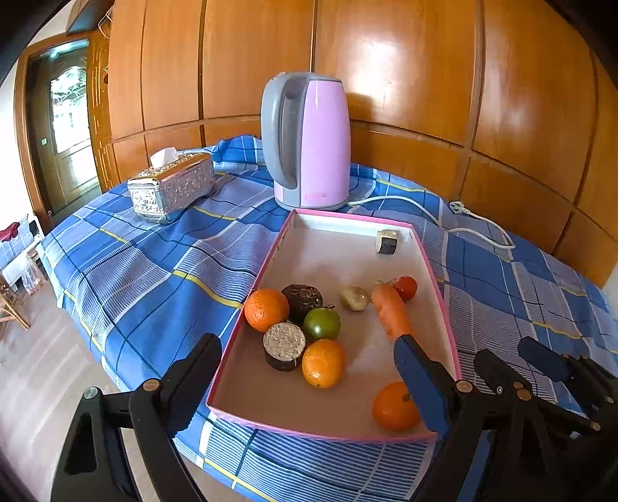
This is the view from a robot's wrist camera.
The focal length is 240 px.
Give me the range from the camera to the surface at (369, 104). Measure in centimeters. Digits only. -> 43.8
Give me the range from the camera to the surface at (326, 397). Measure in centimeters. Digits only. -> 16.9
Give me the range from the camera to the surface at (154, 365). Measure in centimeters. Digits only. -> 18.0
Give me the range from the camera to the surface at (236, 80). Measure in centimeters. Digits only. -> 49.6
